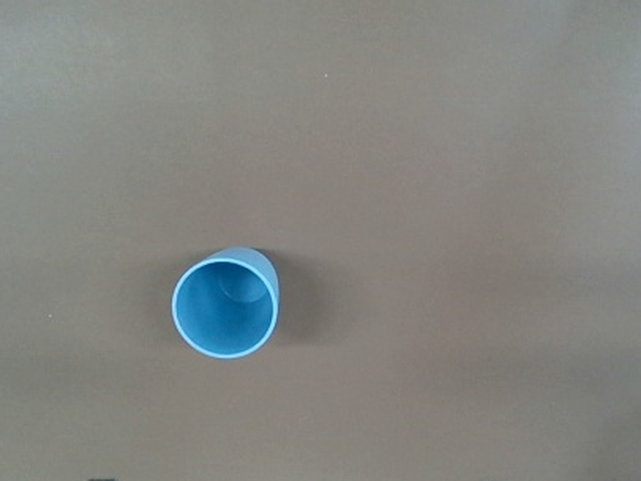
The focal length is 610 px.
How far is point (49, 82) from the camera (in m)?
0.52
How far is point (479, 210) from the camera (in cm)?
54.6
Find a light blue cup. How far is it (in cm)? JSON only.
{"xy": [226, 294], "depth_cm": 56.2}
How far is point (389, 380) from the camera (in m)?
0.58
